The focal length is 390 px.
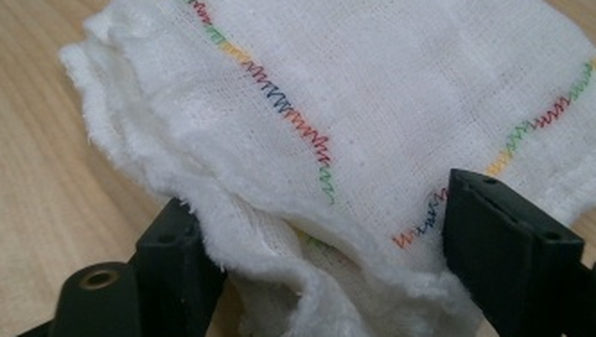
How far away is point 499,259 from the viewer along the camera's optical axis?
7.0 cm

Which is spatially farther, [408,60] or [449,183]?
[408,60]

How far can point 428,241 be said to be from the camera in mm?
89

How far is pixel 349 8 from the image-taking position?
111 millimetres

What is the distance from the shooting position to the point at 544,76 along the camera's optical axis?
115 mm

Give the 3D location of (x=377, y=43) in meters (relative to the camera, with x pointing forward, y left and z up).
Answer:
(0.108, -0.022, 0.035)

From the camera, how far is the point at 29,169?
0.11 m

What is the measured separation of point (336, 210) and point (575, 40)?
4.06 inches

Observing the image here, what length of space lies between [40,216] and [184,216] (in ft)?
0.19

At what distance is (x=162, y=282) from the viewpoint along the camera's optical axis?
64 millimetres

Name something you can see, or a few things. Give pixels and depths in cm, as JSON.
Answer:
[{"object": "cloth", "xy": [374, 70], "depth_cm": 10.3}]

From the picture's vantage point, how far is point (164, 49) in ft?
0.31

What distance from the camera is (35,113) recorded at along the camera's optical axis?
0.400 feet

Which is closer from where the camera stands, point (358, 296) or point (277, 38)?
point (358, 296)

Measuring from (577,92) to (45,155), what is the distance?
6.25 inches

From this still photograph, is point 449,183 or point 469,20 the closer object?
point 449,183

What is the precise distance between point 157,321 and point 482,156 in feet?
0.28

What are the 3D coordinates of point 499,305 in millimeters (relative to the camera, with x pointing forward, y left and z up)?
(70, -37, -25)
